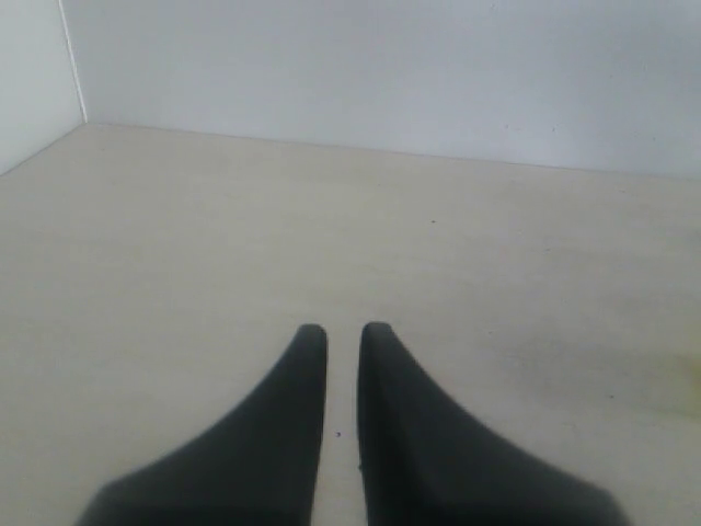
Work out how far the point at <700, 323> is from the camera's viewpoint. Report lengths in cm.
Approx. 42.0 cm
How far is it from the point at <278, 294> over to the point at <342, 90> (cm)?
Approx. 30.6 cm
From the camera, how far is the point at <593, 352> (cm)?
Approx. 38.8 cm
